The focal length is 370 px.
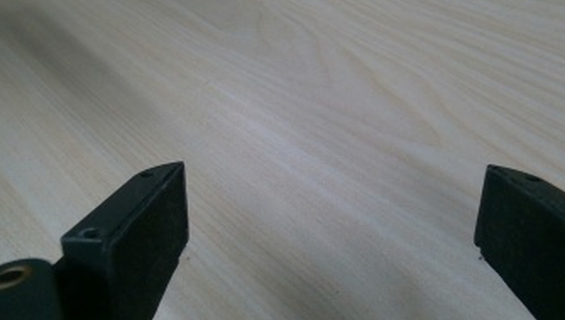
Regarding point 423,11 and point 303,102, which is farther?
point 423,11

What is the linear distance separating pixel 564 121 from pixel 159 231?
0.171 m

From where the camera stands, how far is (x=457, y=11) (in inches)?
7.65

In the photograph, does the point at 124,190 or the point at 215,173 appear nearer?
the point at 124,190

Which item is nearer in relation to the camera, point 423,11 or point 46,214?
point 46,214

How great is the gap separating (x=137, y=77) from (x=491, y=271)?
0.588ft

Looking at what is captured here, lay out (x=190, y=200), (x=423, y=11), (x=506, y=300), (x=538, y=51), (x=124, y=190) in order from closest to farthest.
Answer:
(x=124, y=190) → (x=506, y=300) → (x=190, y=200) → (x=538, y=51) → (x=423, y=11)

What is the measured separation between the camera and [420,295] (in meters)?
0.127

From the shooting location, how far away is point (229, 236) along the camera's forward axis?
0.143m

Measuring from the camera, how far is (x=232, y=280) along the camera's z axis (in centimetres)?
13.5

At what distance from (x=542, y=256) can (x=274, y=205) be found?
0.094m

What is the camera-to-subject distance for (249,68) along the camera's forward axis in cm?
18.5

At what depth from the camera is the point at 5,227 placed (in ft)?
0.502

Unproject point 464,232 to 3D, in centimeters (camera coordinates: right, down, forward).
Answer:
(6.8, 2.7, 13.6)

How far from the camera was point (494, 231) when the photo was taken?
0.088m

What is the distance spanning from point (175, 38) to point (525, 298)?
0.628 ft

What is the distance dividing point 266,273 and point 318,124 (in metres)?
0.068

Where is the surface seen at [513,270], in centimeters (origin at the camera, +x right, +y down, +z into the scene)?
(5.2, 2.5, 8.1)

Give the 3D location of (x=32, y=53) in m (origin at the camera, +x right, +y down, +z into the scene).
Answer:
(-0.136, -0.058, 0.203)

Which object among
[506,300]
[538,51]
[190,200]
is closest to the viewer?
[506,300]

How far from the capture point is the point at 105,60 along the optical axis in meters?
0.196

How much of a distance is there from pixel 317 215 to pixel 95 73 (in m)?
0.137

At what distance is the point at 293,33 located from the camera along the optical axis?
0.195 m
